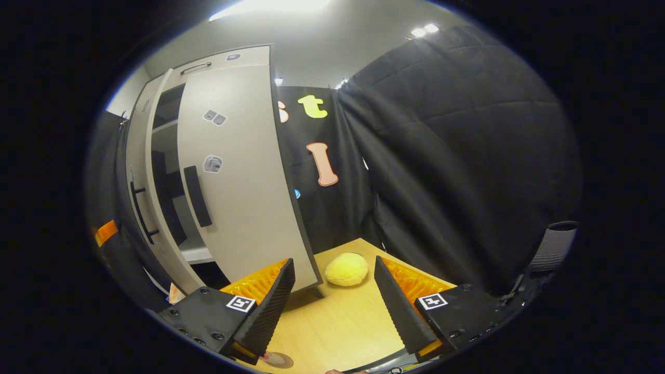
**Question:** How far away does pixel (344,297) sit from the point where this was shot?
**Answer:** roughly 54.0cm

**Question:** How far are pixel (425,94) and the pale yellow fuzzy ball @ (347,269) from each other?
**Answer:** roughly 98.0cm

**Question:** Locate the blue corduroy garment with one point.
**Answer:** not in view

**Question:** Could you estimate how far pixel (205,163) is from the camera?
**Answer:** roughly 26.9cm

